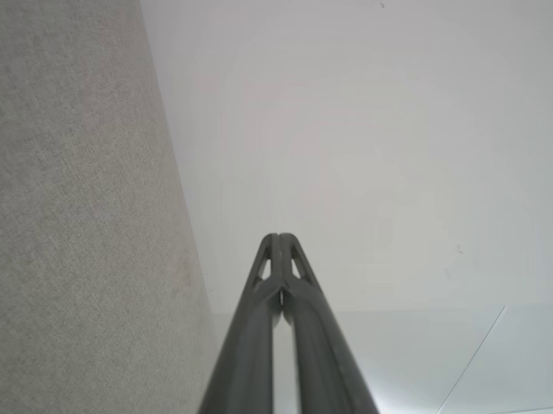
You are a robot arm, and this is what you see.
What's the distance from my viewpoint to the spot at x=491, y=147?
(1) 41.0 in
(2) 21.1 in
2
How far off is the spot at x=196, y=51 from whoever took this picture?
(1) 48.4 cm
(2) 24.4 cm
1
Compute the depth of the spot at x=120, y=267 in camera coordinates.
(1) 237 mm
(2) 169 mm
1
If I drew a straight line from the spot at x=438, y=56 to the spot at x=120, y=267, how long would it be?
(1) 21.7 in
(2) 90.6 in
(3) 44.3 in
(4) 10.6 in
1
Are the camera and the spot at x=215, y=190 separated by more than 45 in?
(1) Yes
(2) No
2
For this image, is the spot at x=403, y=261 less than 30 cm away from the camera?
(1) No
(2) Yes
1
